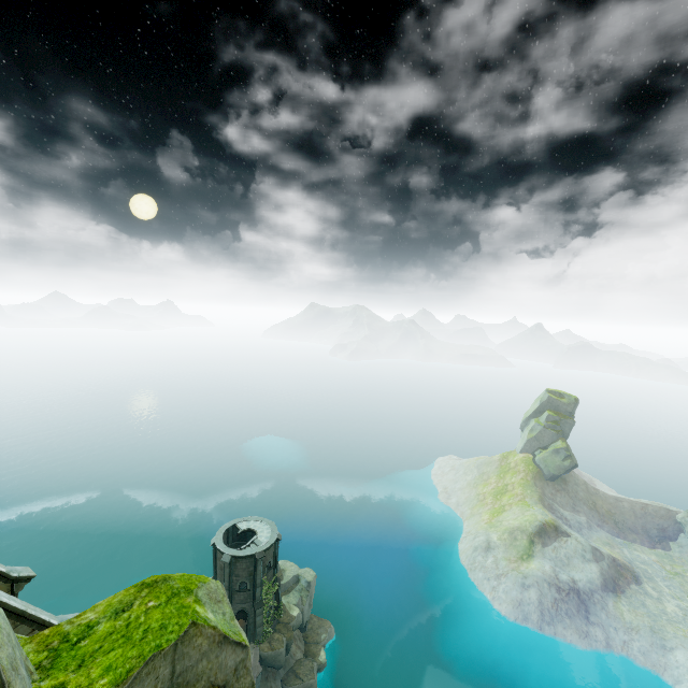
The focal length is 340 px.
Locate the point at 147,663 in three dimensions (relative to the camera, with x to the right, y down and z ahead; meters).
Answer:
(-1.93, 3.14, 3.38)

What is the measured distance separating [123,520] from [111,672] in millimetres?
96340

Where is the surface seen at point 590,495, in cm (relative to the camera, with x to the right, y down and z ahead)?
(4886, 2991, 6812)

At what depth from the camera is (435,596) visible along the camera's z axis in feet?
180

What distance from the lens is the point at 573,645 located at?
43.6m

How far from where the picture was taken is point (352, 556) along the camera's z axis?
68.6 m

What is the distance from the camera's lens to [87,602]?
168ft

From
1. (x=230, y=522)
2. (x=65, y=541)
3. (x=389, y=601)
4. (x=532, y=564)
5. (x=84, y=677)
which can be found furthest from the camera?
(x=65, y=541)

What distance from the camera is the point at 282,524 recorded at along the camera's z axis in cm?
7950

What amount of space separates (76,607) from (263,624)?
112 ft

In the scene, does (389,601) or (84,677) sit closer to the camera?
(84,677)

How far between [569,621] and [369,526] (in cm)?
4081

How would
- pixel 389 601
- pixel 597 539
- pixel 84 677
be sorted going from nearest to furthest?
1. pixel 84 677
2. pixel 389 601
3. pixel 597 539

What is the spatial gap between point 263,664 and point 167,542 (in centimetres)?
4844

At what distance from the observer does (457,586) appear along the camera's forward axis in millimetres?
54531

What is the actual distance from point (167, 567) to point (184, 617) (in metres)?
73.9

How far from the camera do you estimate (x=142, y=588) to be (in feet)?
14.0

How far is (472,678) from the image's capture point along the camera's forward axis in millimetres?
42656

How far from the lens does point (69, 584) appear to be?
185 ft

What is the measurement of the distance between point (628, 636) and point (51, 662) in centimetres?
6588

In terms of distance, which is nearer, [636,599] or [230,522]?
[230,522]

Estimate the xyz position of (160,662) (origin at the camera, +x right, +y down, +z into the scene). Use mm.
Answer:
(-1858, 3230, 3486)
